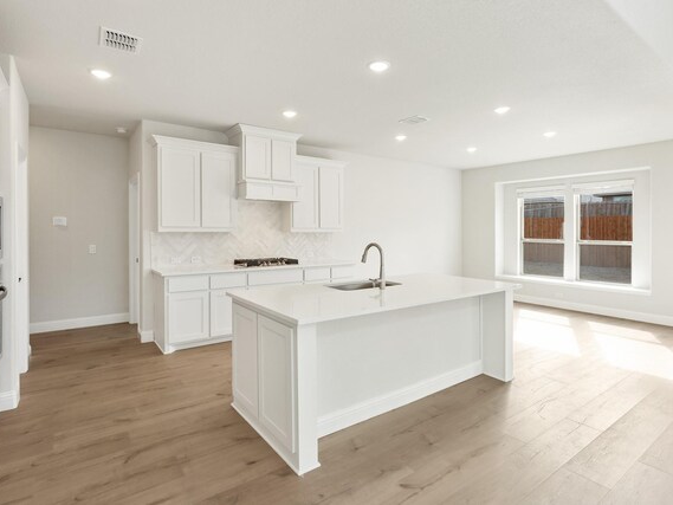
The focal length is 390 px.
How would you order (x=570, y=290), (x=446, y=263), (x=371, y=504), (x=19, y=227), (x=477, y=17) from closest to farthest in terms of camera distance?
(x=371, y=504), (x=477, y=17), (x=19, y=227), (x=570, y=290), (x=446, y=263)

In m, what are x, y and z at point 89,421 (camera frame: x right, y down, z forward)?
(-1.71, 1.17, 2.71)

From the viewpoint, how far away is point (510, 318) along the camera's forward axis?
11.3 feet

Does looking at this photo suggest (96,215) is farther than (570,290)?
No

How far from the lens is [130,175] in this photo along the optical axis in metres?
5.38

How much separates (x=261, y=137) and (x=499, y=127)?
293cm

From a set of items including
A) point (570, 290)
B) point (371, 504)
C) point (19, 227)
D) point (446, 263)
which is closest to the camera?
point (371, 504)

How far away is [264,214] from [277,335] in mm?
3393

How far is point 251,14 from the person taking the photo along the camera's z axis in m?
2.39

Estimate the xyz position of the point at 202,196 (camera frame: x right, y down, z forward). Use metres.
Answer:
(-1.59, -0.66, 4.67)

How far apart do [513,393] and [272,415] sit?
198 centimetres

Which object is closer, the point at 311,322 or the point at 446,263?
the point at 311,322

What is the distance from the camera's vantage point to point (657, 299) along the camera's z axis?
18.5 ft

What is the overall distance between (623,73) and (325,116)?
2.73 m

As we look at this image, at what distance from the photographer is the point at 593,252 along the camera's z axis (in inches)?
263

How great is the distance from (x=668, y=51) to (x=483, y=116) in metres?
1.65

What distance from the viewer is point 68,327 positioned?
16.9 ft

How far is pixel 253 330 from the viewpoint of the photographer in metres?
2.58

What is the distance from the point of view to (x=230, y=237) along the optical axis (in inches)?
204

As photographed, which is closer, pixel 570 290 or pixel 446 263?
pixel 570 290

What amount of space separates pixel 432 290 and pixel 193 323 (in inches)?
106

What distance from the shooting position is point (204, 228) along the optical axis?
15.4 feet

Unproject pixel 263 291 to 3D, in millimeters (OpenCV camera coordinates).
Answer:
(-536, 285, 2881)
